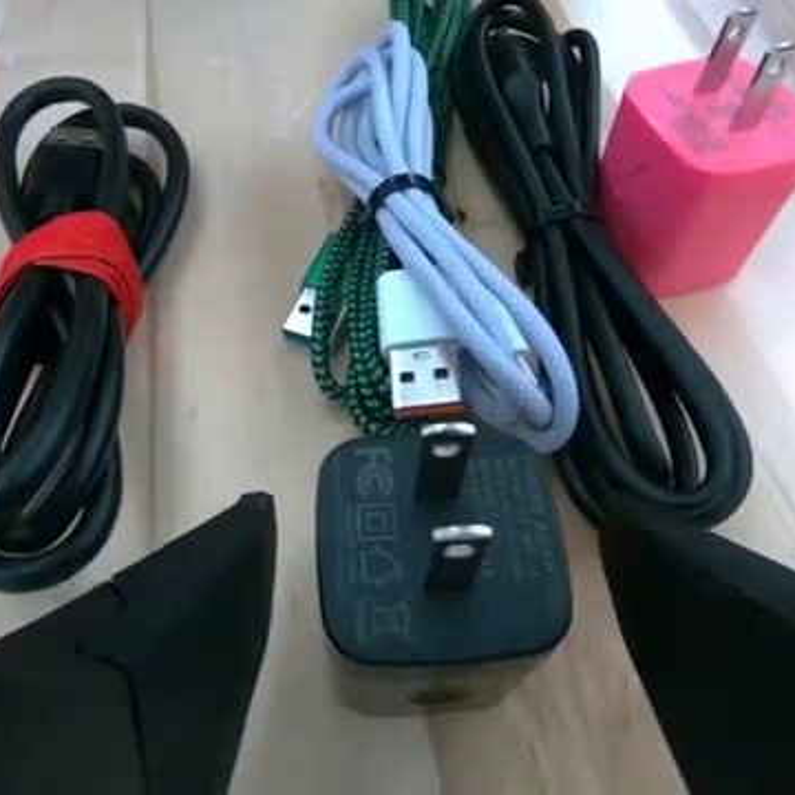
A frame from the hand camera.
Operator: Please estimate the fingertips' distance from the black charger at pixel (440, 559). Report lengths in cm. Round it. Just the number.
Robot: 3
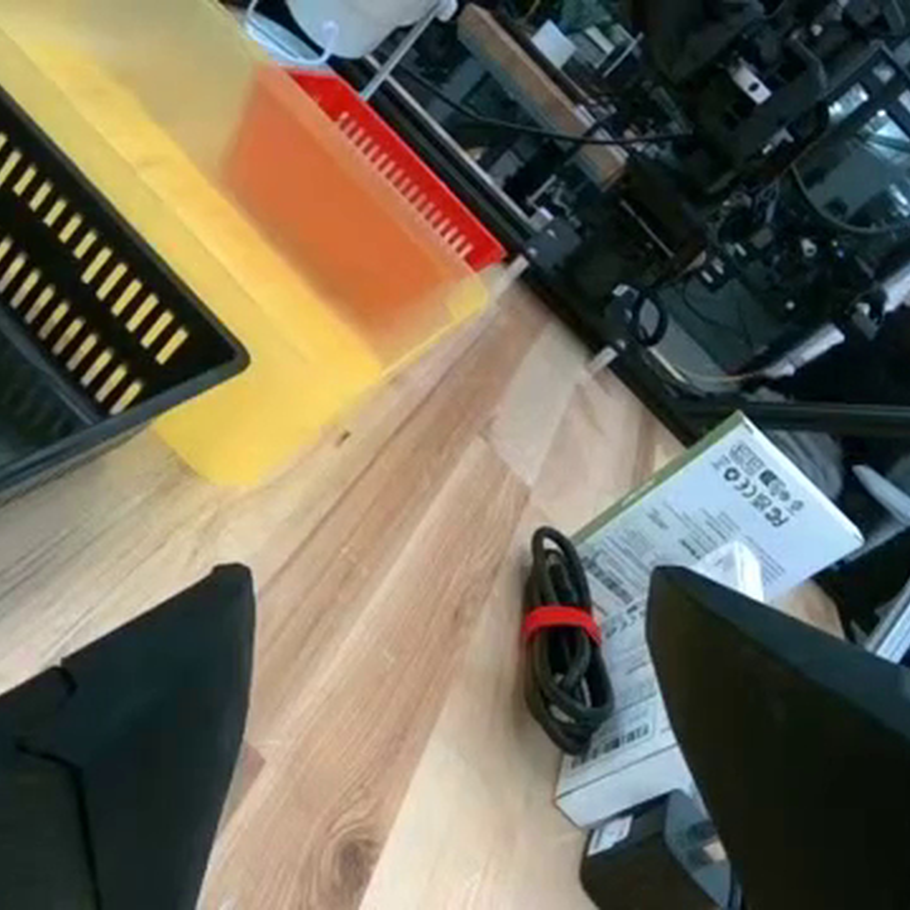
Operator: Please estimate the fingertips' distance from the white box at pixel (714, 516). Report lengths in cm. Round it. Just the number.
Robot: 31
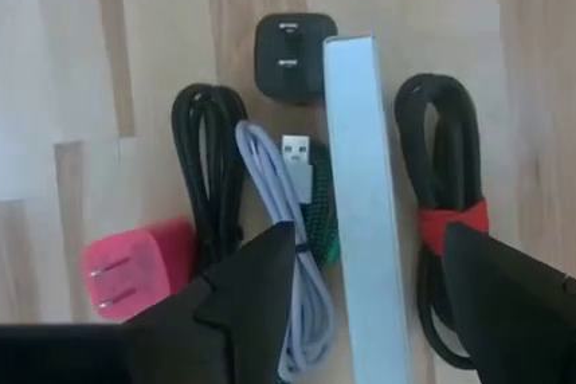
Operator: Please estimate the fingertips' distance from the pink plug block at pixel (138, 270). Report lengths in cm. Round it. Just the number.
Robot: 11
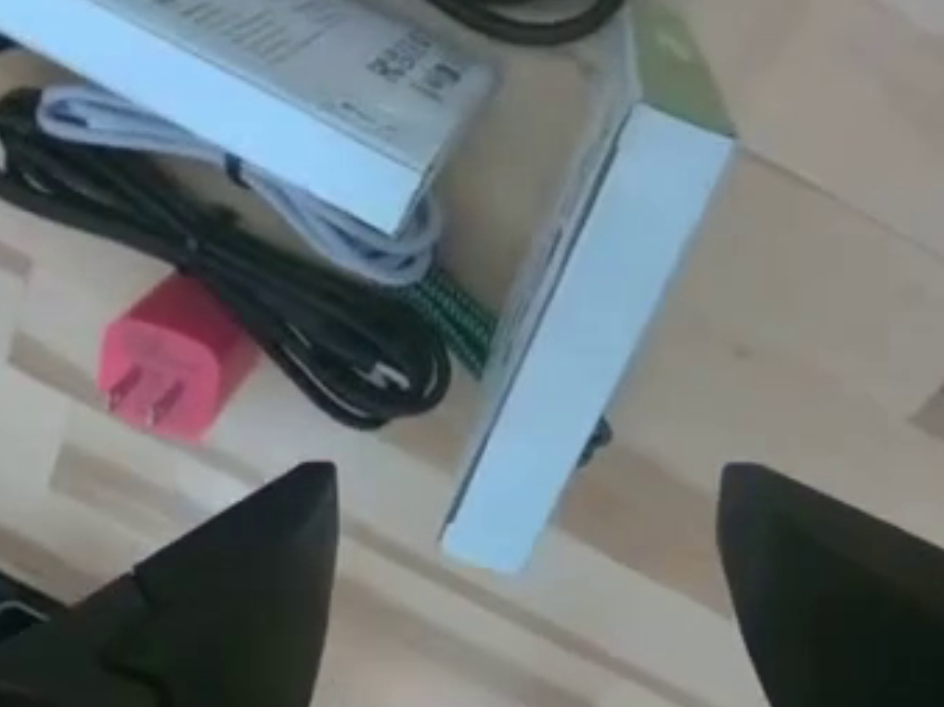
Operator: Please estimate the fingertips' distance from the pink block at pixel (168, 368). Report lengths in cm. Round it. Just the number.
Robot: 17
